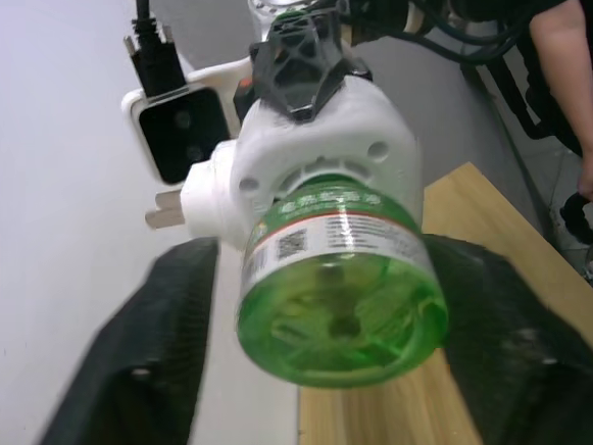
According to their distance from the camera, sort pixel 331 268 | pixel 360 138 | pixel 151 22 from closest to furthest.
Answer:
pixel 331 268 → pixel 360 138 → pixel 151 22

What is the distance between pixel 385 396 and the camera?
0.372m

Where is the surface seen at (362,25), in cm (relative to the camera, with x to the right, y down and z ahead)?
(4.4, -13.1, 26.5)

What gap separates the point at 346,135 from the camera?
0.100m

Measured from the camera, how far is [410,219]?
0.286 feet

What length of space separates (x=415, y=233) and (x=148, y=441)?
2.40 inches

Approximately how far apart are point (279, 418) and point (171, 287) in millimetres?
369

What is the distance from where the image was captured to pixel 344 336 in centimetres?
8.3

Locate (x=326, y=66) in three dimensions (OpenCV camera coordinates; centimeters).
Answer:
(0.8, -4.4, 11.3)

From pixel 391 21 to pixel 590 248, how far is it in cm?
102.5

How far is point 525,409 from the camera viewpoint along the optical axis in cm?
6.4

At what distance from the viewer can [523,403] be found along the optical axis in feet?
0.209

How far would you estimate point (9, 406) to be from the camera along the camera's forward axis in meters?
0.211

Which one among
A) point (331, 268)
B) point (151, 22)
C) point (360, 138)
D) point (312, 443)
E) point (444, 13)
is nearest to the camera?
point (331, 268)

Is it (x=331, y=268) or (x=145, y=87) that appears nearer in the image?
(x=331, y=268)

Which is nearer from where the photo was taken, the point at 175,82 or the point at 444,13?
the point at 175,82

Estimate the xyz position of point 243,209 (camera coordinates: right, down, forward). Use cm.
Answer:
(-1.5, -0.4, 11.2)

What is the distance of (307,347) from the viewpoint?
0.276 feet

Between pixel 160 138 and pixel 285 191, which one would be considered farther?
pixel 160 138

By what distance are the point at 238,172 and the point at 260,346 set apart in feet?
0.148

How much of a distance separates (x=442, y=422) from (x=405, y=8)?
0.305 m

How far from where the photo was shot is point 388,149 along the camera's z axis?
104 millimetres
